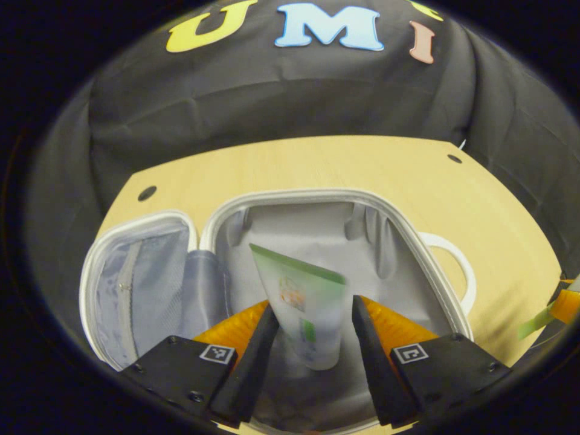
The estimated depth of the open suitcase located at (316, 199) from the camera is 28.2cm.
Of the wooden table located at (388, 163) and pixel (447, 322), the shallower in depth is pixel (447, 322).
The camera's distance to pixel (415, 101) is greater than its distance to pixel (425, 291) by 43.7cm.
